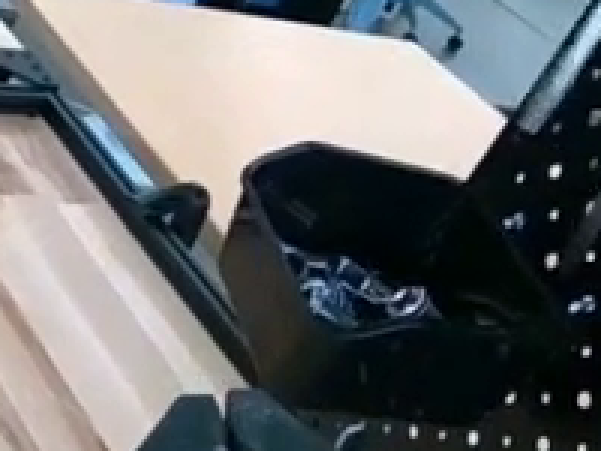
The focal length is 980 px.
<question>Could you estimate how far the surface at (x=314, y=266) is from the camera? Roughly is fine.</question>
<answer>about 40 centimetres</answer>
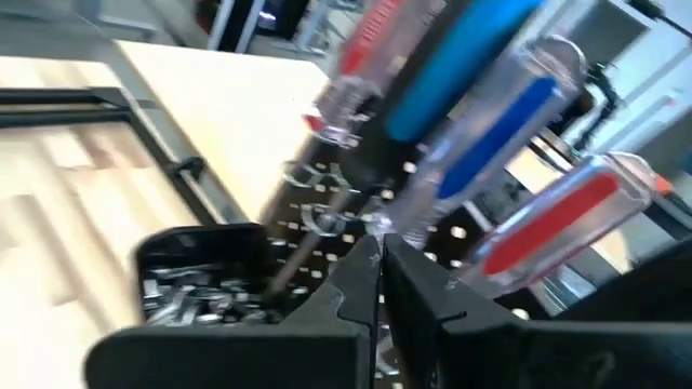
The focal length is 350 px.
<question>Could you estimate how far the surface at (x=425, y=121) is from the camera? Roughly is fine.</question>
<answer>about 16 centimetres</answer>
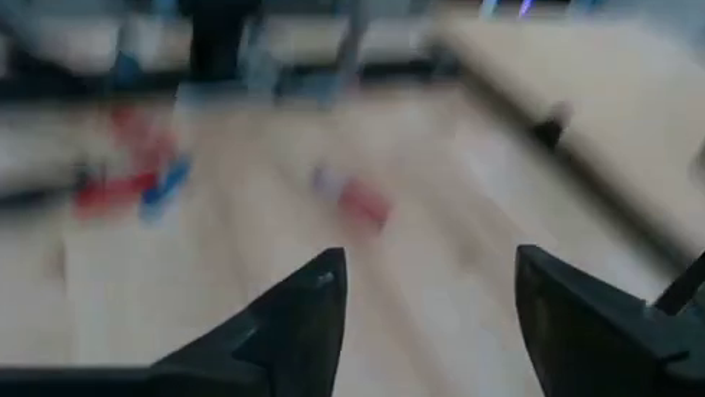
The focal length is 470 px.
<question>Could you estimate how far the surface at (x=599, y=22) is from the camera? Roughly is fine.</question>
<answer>about 118 centimetres</answer>
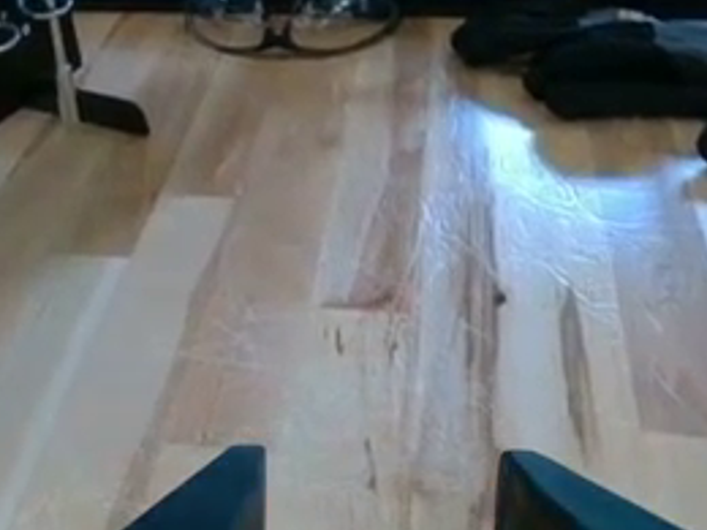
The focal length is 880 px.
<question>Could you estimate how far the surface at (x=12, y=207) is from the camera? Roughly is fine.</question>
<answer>about 44 centimetres</answer>
